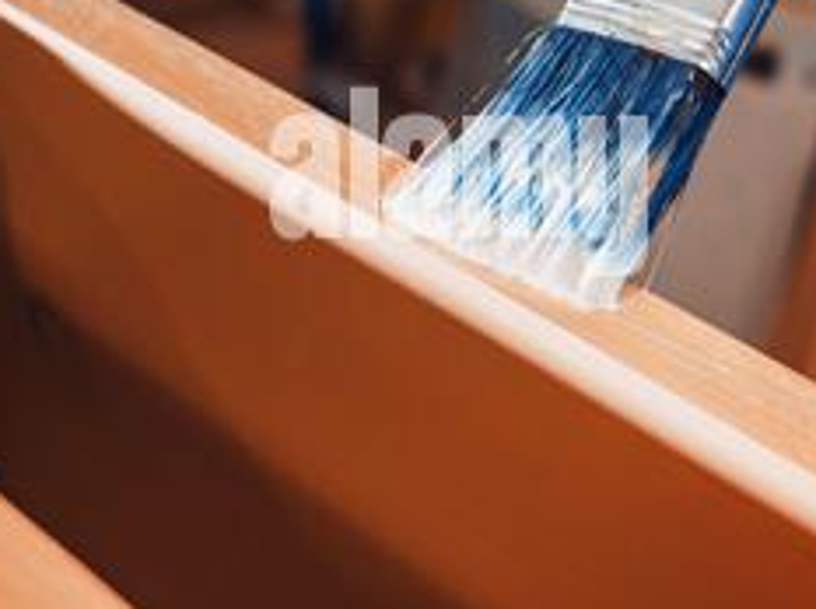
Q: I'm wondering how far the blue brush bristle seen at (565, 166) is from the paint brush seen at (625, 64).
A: ~3.3 centimetres
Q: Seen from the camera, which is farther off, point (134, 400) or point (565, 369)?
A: Point (134, 400)
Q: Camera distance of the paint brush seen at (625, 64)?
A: ~44.6 centimetres
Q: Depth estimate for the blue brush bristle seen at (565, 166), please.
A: ~42.6 centimetres
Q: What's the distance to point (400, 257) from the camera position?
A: ~41.3 centimetres
